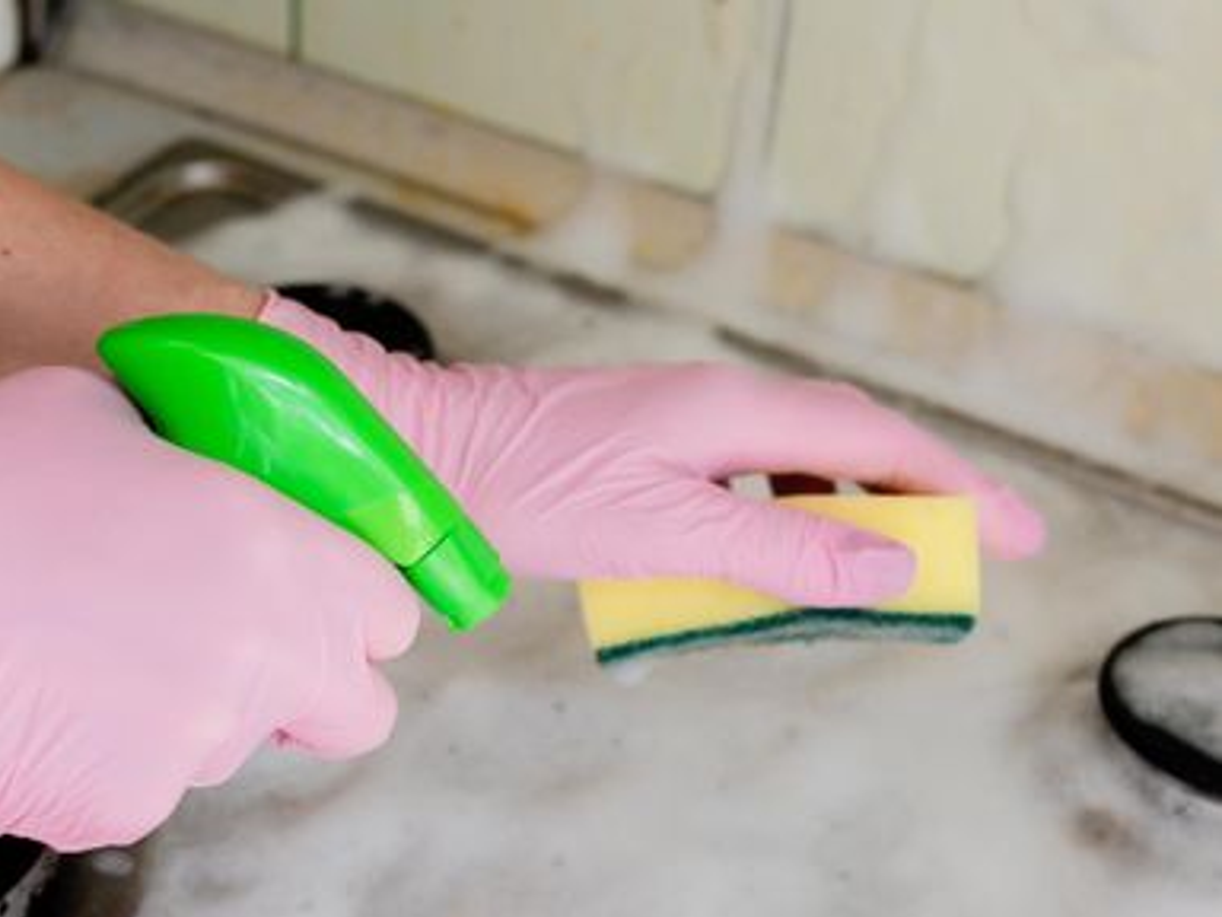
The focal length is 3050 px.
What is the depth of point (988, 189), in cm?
81.4
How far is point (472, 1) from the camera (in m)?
0.876
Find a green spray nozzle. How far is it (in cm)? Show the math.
Position in the image: (307, 447)
Edge pixels: (128, 323), (507, 590)
Size in the image = sqrt((507 - 128)^2 + (590 - 323)^2) = 464 px
Physical size ≈ 9.4 cm
Distance = focal length * physical size / size in the image = 3050 * 9.4 / 464 = 61.8 cm
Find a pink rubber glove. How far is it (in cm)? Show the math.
Position in the image: (663, 466)
Edge pixels: (262, 319), (1039, 542)
Size in the image = sqrt((1039 - 262)^2 + (542 - 319)^2) = 808 px
Physical size ≈ 18.8 cm
Distance = focal length * physical size / size in the image = 3050 * 18.8 / 808 = 71.0 cm
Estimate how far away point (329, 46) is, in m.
0.923
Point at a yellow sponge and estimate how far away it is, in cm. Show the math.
Position in the image: (781, 622)
Edge pixels: (590, 632), (978, 558)
Size in the image = sqrt((978 - 590)^2 + (632 - 558)^2) = 395 px
Physical size ≈ 9.2 cm
Distance = focal length * physical size / size in the image = 3050 * 9.2 / 395 = 71.0 cm
